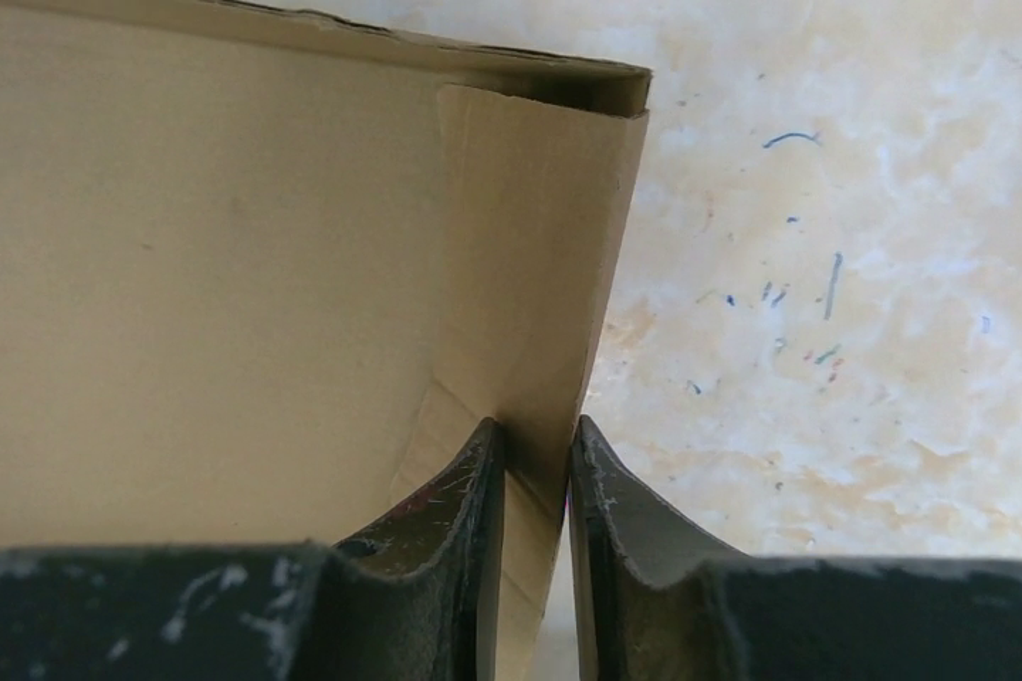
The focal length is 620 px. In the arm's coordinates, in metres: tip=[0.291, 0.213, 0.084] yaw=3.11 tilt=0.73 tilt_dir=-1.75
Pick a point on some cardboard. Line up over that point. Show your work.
Cardboard: pixel (291, 202)
Spot straight below the gripper: (540, 429)
Offset right in the picture ≈ -0.069 m
Offset up in the picture ≈ 0.057 m
Picture right, in the arm's axes = (cos(yaw), sin(yaw)) = (cos(3.11), sin(3.11)) = (-1.000, 0.032)
Picture up, in the arm's axes = (-sin(yaw), cos(yaw)) = (-0.032, -1.000)
Move = offset right × picture right + offset up × picture up = -0.069 × (-1.000, 0.032) + 0.057 × (-0.032, -1.000) = (0.067, -0.059) m
Goal = tip + move = (0.291, 0.213) + (0.067, -0.059) = (0.358, 0.154) m
Length of the move = √(0.067² + (-0.059)²) = 0.089 m
Lined up before the move (within 0.02 m)? 0.089 ≥ 0.02, so no
